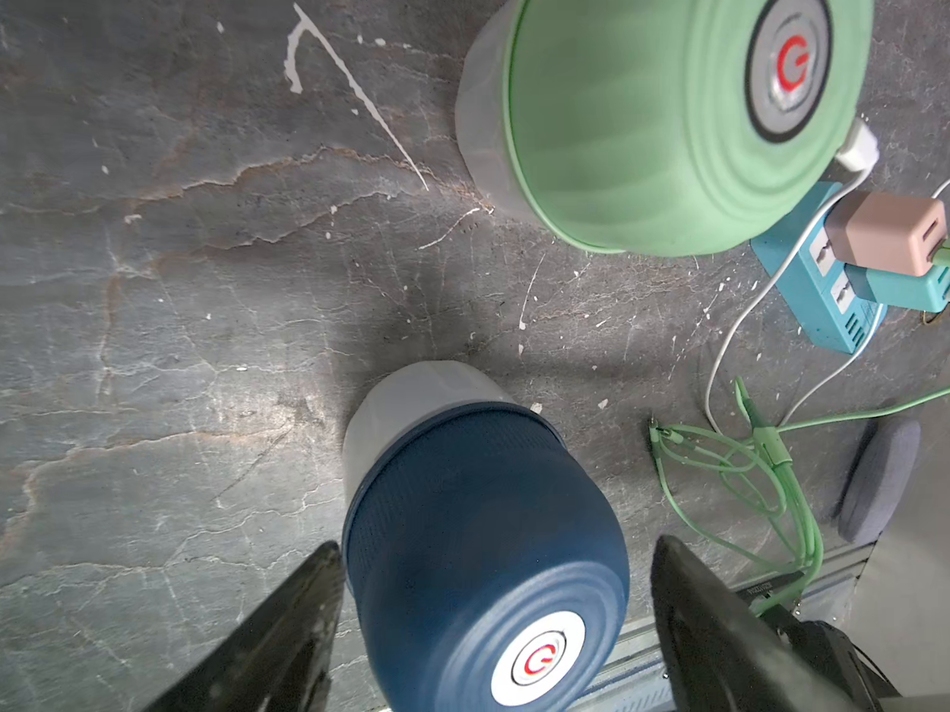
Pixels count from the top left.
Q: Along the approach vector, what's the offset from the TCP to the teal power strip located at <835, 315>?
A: 20.6 centimetres
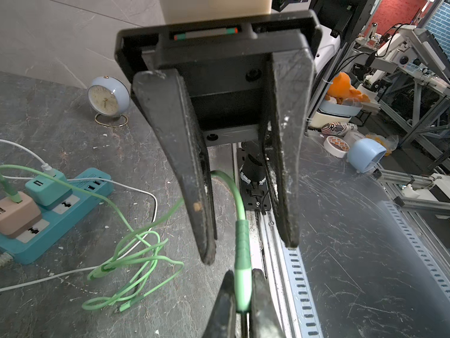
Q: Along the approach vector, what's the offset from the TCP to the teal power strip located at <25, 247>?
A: 13.6 centimetres
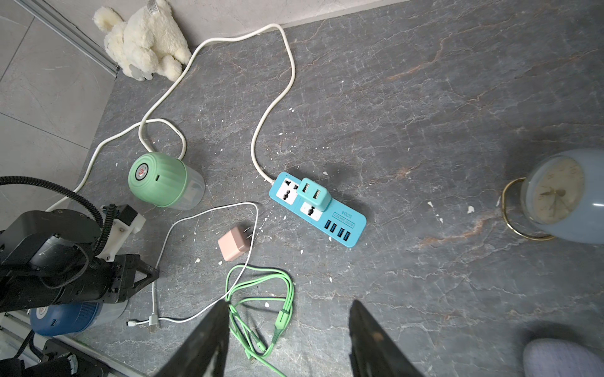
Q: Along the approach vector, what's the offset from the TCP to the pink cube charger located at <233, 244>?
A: 21.9 centimetres
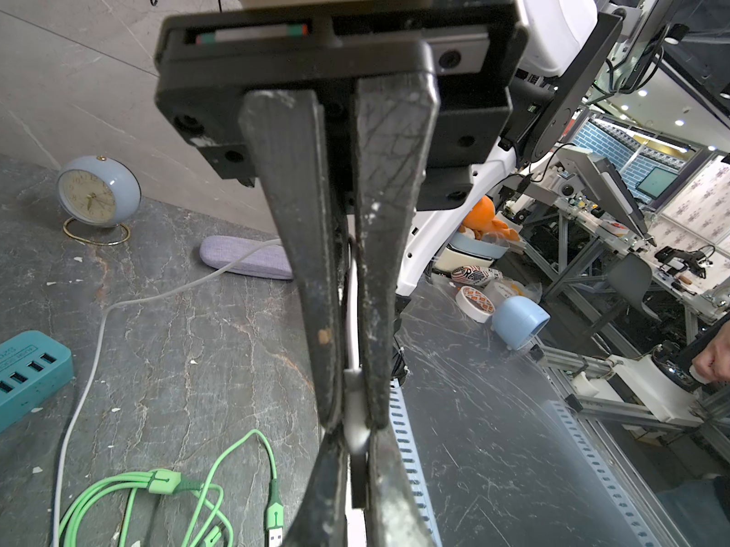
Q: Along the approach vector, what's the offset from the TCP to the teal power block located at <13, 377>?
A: 12.7 centimetres
